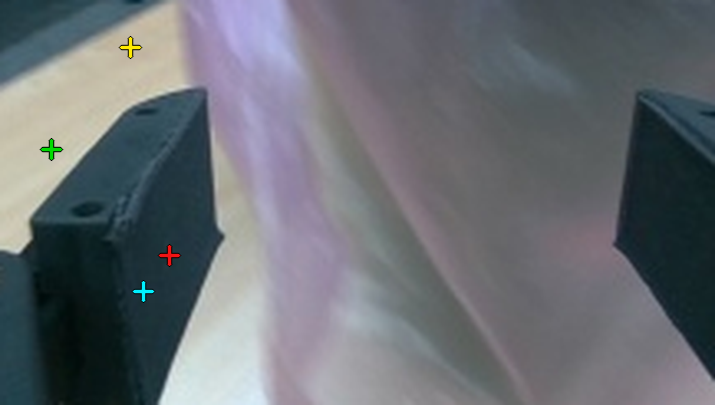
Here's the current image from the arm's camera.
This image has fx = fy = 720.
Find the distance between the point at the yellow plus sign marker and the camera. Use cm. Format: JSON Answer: {"result_cm": 47.3}
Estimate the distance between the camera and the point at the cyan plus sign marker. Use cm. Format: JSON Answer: {"result_cm": 8.0}
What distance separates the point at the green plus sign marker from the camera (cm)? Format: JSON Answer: {"result_cm": 39.9}
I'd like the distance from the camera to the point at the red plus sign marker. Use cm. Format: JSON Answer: {"result_cm": 8.8}
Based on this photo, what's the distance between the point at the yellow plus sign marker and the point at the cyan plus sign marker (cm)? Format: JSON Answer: {"result_cm": 42.9}
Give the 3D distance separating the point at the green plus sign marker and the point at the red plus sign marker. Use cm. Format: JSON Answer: {"result_cm": 34.6}
